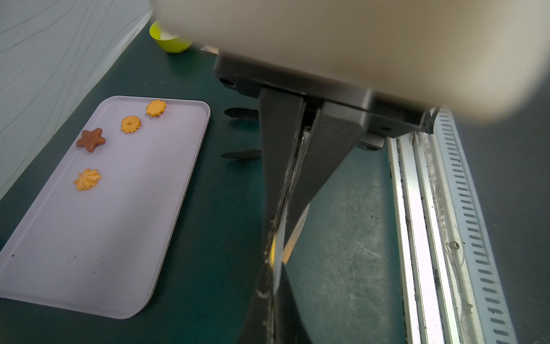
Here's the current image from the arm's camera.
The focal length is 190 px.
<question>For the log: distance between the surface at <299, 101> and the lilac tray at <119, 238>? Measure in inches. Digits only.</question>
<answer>14.8</answer>
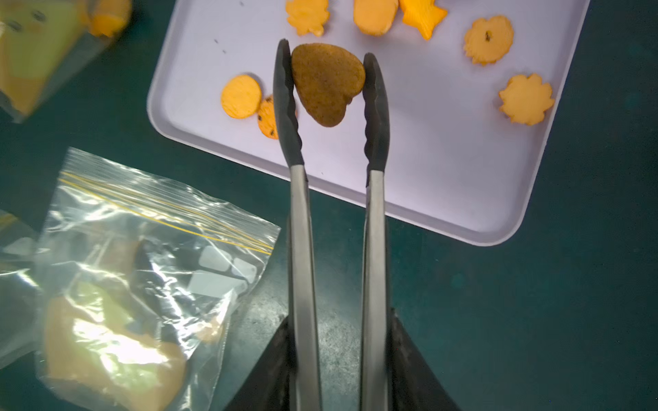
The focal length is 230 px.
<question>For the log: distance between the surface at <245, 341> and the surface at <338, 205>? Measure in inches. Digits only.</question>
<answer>6.3</answer>
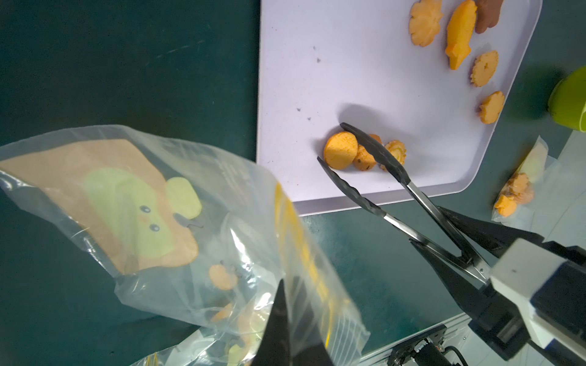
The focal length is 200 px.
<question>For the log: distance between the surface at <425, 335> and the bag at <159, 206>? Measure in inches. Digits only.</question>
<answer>26.8</answer>
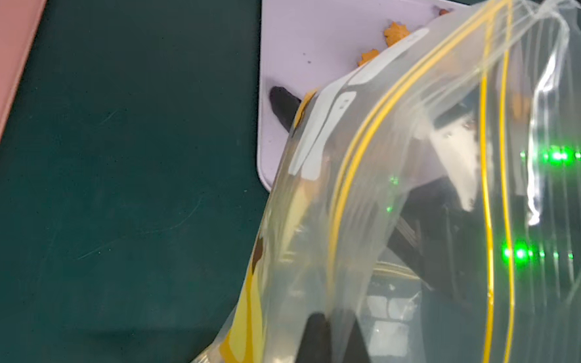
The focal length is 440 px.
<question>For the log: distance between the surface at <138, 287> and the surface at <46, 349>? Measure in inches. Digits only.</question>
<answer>2.8</answer>
